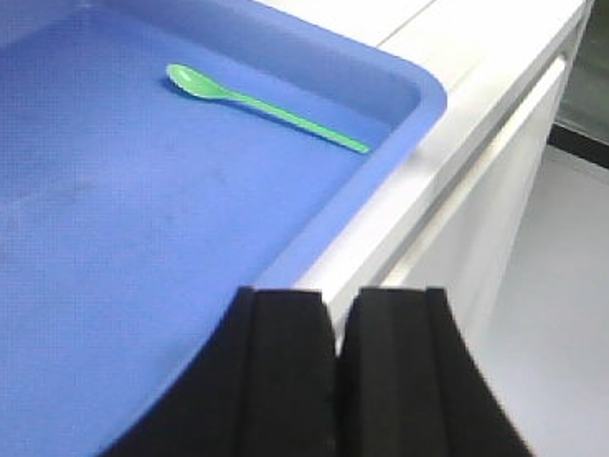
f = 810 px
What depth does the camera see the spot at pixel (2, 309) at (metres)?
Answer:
0.322 metres
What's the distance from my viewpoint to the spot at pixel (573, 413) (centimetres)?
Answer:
107.3 centimetres
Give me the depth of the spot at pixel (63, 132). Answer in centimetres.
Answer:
40.2 centimetres
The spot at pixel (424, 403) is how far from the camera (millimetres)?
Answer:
91 millimetres
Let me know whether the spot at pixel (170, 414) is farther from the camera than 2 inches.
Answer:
Yep
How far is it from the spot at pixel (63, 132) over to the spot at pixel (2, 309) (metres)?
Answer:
0.111 metres
